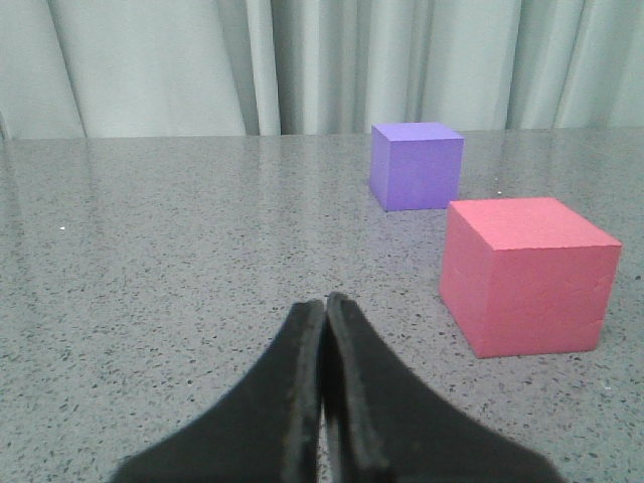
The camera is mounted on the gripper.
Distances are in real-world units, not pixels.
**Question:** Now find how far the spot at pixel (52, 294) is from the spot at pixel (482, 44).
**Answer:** 56 centimetres.

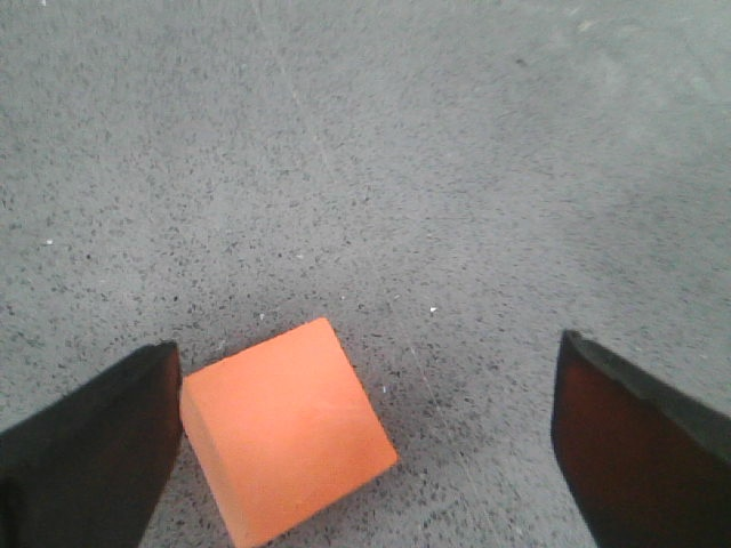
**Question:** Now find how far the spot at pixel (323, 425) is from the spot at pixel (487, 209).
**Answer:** 21 centimetres.

